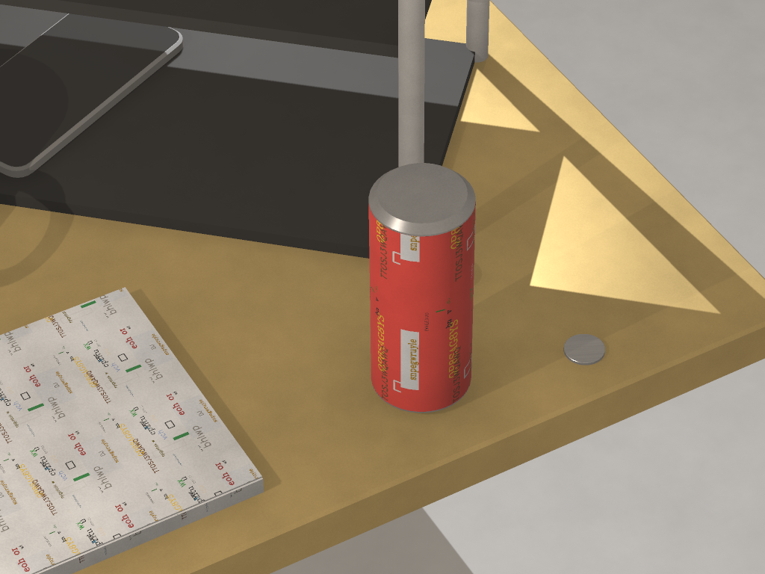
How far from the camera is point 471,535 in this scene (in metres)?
2.180

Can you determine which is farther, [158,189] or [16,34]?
[16,34]

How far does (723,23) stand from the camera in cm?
269.4

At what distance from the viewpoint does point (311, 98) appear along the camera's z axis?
59.14 inches

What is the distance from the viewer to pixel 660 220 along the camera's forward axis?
1.434 meters

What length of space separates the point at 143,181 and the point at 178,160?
0.088ft

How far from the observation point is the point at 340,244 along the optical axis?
141.1 cm

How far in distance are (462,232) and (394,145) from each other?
235 millimetres

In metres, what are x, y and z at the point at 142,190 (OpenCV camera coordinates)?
(-0.137, -0.055, 1.443)

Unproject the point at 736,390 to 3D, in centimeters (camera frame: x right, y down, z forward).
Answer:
(32.2, 9.4, 230.3)

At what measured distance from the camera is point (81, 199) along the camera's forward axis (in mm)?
1439

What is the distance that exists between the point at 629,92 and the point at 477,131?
1.143 m

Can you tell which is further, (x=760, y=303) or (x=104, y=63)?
(x=104, y=63)

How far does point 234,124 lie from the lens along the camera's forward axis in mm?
1485

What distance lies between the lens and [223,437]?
4.266 ft

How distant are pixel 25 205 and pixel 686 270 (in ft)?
1.236

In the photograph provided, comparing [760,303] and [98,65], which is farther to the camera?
[98,65]
